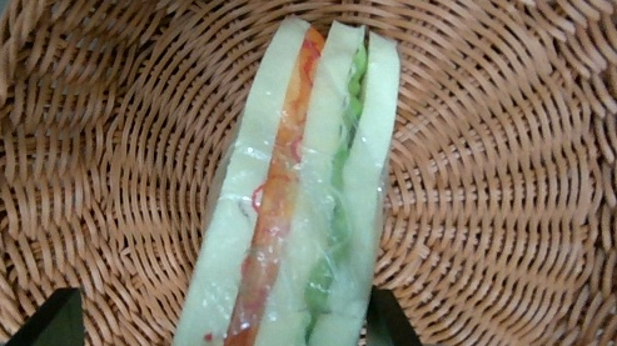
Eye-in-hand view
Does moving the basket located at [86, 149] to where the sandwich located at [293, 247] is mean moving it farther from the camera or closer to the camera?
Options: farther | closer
closer
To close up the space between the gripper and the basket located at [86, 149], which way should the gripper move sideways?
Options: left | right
left
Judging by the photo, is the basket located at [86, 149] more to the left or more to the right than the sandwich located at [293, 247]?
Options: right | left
left
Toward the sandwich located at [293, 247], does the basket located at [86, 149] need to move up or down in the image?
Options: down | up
down
